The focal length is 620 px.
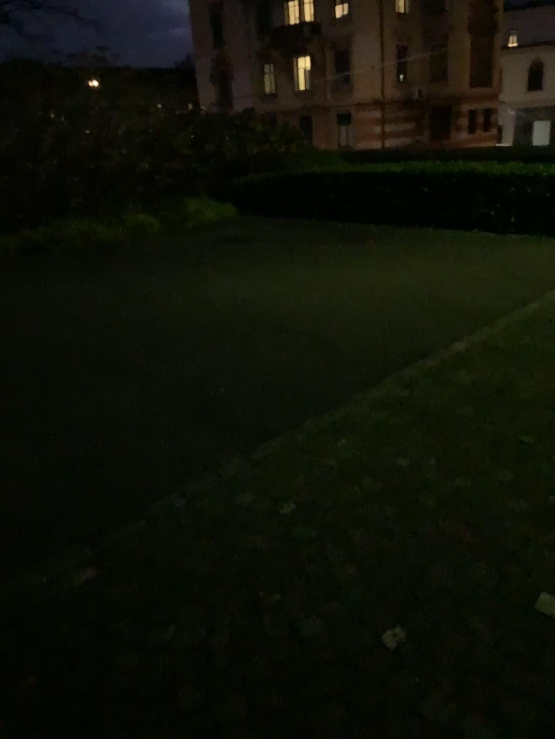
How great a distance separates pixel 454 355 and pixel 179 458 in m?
1.94

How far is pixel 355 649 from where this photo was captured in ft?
5.79

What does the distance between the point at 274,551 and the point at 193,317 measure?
3034 millimetres

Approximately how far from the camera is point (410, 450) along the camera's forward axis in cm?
281

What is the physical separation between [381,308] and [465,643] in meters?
3.41

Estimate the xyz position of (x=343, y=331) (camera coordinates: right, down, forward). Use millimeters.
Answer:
(488, -212, 4465)

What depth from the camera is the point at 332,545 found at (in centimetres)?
221

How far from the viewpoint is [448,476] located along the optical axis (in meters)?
2.58

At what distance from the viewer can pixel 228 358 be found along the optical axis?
4.10 metres

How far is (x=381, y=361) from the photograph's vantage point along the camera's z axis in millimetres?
3902

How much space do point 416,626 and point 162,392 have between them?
219 cm

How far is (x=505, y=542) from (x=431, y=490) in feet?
1.28

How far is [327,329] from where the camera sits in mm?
4539

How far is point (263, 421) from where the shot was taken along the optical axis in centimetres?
319

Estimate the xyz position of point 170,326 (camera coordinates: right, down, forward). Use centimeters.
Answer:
(-82, -27, 481)

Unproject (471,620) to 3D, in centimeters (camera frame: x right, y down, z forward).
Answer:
(58, 77, 184)

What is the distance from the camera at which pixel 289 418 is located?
10.5ft
